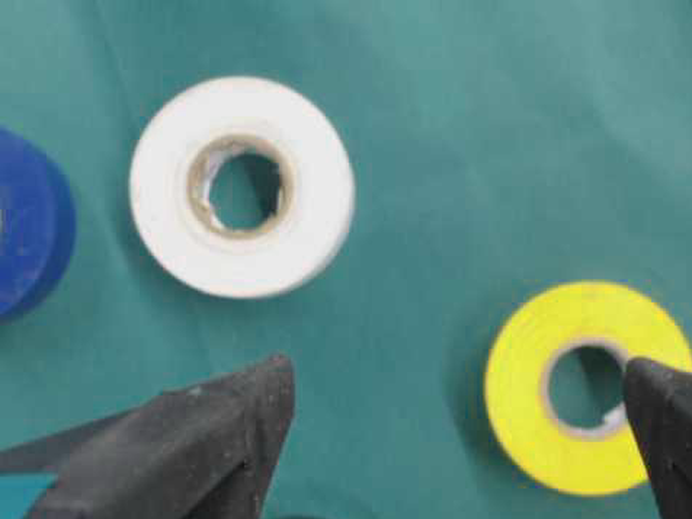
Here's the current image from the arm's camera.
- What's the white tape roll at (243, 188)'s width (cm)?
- 7.8cm.
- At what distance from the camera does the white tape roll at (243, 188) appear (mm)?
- 341mm.
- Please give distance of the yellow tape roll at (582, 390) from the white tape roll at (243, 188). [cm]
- 14.6cm.
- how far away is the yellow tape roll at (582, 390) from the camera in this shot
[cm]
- 34.3cm.
